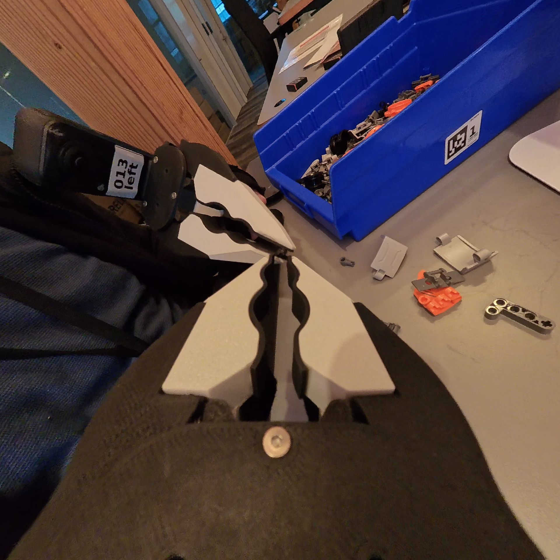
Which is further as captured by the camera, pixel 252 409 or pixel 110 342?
pixel 110 342

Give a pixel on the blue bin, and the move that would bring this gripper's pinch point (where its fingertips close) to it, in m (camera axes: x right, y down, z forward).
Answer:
(409,169), offset (0.123, -0.091, 0.073)

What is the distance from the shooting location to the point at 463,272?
187mm

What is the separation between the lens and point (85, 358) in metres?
0.23

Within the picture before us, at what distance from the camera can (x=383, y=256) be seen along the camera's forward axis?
0.719 ft

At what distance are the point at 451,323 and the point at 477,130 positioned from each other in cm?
20.0

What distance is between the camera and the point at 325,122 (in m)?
0.36

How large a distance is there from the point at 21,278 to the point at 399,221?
37.5 centimetres

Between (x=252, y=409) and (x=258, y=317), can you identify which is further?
(x=252, y=409)

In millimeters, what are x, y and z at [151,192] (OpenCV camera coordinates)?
(-116, -78, 212)

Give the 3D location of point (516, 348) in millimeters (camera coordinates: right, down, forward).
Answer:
(153, 44, 152)

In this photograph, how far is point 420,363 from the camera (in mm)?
71

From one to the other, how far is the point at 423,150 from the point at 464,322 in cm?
15.8

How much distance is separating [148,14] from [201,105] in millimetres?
1157

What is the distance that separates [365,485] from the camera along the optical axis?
0.143 ft

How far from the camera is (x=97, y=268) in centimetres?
27.3

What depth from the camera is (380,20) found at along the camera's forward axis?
467 mm

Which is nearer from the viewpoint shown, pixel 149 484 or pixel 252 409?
pixel 149 484
